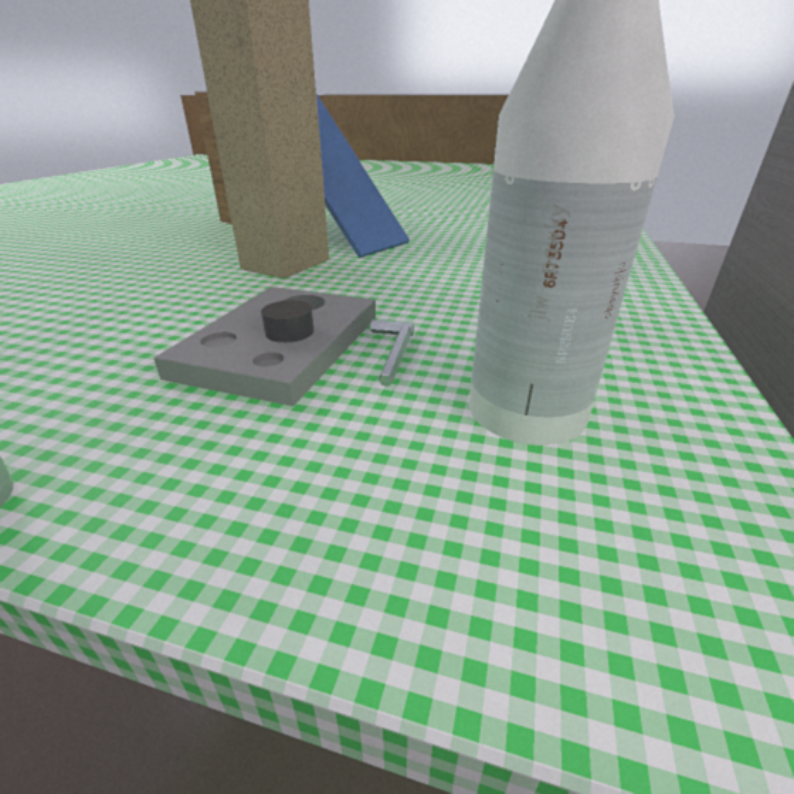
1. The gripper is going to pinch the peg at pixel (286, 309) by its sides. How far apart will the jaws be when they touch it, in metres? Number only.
0.028
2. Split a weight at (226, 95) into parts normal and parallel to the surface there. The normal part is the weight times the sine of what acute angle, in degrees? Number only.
0
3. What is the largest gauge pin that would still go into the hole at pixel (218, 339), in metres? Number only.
0.020
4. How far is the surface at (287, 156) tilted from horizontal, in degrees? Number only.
90
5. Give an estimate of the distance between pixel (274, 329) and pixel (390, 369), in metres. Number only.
0.068
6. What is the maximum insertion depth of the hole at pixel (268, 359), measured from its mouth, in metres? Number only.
0.004
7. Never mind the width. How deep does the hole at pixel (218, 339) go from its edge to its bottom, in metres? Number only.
0.003
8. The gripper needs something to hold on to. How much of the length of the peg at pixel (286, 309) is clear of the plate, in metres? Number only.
0.014
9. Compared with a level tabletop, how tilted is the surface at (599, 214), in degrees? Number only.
90
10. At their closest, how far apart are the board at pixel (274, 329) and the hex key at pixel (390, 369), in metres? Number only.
0.005
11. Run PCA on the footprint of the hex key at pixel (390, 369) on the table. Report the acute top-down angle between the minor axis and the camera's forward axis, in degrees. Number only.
79
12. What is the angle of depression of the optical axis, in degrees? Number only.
33
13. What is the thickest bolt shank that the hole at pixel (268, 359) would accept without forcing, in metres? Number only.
0.016
